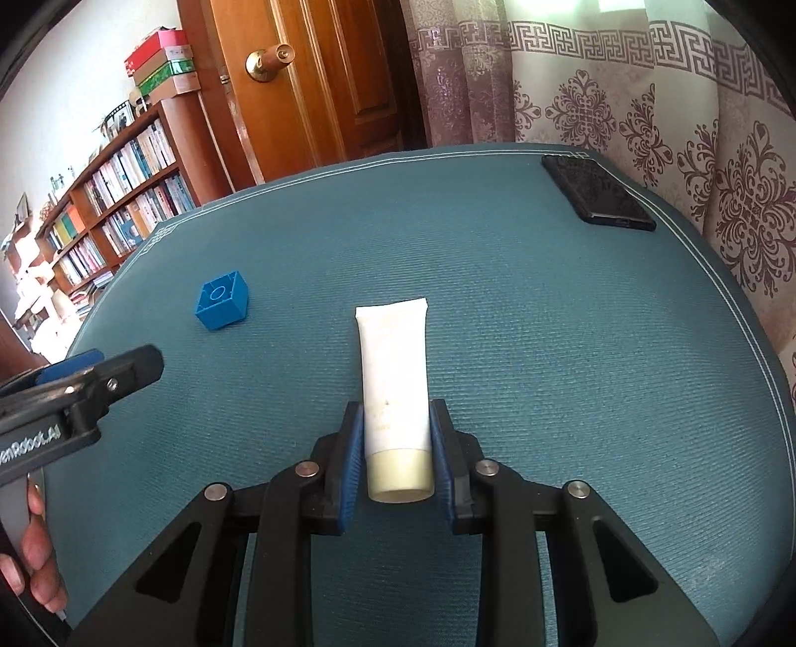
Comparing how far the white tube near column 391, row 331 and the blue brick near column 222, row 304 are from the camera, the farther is the blue brick.
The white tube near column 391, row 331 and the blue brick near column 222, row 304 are eleven centimetres apart.
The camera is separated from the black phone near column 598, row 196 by twenty-one centimetres.
